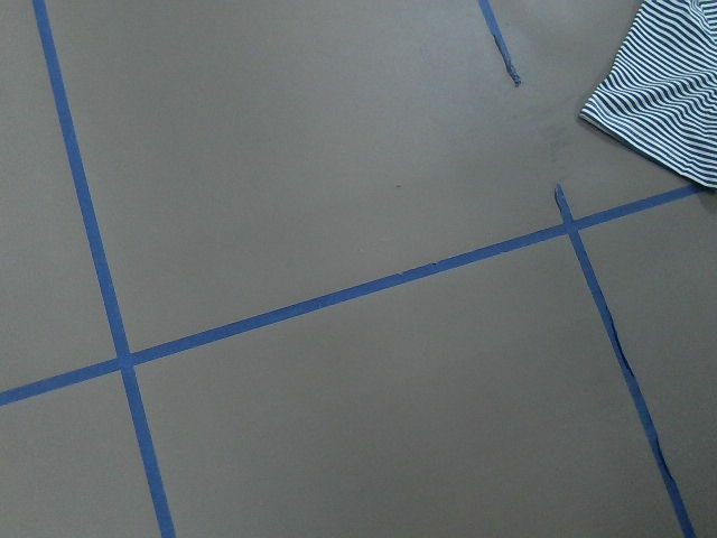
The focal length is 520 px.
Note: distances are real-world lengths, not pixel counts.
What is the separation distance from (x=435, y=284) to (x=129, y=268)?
0.843ft

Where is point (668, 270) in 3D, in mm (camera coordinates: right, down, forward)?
(289, -1, 486)

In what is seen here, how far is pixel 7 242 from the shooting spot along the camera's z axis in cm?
41.9

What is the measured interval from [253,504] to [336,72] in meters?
0.38

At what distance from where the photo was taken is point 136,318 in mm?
421

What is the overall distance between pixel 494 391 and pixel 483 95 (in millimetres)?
275

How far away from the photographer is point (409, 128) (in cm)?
48.1

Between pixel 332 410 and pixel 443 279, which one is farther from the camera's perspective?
pixel 443 279

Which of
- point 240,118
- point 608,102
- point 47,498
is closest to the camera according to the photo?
point 47,498

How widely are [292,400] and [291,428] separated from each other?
0.072 feet

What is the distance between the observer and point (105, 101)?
1.477ft

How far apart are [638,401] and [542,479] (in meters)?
0.11

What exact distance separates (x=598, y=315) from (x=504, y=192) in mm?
140

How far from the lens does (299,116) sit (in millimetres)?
470

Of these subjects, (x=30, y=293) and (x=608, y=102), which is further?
(x=608, y=102)

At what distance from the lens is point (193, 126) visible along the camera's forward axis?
1.496 feet

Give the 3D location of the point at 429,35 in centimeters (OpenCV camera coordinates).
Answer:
(6.8, -22.8, 50.1)

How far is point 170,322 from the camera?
1.390 ft

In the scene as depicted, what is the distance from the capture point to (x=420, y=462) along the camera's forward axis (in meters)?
0.43

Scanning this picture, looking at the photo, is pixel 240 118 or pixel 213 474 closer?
pixel 213 474

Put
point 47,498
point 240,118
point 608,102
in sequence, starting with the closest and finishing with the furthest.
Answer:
point 47,498 → point 240,118 → point 608,102

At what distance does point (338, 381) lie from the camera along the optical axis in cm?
43.1

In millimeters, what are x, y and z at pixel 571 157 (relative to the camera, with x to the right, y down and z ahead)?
(202, -109, 496)
